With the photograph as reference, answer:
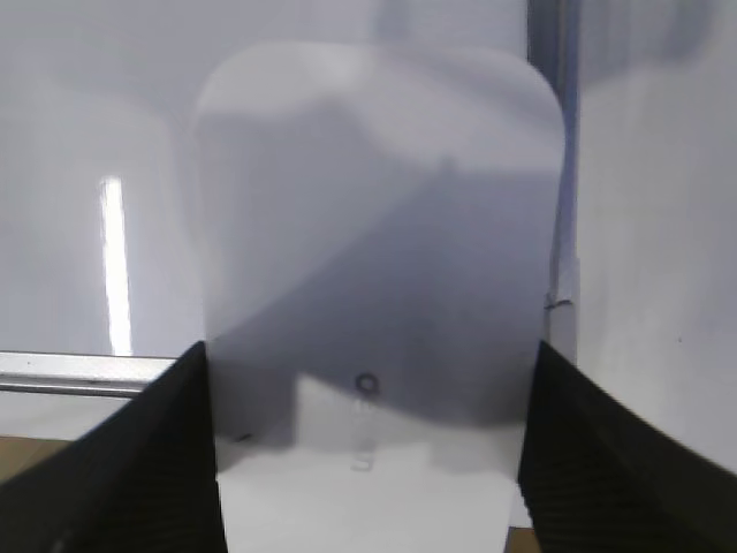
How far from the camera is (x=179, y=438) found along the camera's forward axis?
91 mm

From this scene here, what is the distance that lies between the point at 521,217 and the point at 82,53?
20.9cm

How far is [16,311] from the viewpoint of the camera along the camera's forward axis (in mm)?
254

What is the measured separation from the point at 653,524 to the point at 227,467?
0.078m

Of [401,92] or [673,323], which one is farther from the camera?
[673,323]

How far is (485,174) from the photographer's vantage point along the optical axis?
93 millimetres

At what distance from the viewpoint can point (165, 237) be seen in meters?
0.241

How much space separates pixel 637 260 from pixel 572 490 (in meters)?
0.148

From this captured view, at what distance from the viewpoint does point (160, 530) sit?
0.275 ft

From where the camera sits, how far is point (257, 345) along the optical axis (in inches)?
4.05

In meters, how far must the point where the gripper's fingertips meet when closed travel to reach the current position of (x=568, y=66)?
0.144

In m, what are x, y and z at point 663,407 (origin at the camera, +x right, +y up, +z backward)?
(0.115, -0.060, -0.224)

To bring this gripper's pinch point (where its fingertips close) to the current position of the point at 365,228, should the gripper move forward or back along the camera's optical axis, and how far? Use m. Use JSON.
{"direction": "back", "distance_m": 0.025}

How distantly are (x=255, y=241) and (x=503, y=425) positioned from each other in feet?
0.190

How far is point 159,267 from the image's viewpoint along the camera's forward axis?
0.243 meters

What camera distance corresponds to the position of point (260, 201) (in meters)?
0.095

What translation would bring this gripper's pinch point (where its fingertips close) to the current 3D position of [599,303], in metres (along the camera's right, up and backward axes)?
(0.090, 0.007, -0.099)

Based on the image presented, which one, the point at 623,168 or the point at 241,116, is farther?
the point at 623,168

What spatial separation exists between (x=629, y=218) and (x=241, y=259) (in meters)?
0.165

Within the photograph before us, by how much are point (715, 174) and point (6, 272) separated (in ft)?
0.953

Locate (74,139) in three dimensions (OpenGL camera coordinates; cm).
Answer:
(-12.3, 4.8, -23.7)

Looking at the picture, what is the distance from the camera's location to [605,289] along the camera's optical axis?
21.9 cm

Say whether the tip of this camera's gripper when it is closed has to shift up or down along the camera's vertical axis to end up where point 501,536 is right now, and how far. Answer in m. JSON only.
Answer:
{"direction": "down", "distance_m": 0.032}

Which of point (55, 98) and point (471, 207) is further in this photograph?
point (55, 98)

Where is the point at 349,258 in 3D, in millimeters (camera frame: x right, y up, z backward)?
(-4, -1, -97)
